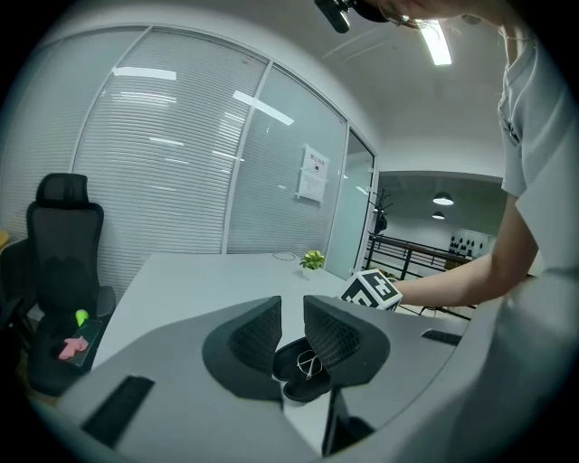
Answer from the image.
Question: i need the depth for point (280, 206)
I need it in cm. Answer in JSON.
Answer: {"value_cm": 105.6}

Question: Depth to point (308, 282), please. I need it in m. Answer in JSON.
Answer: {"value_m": 0.675}

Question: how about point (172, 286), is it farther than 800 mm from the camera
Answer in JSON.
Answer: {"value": false}

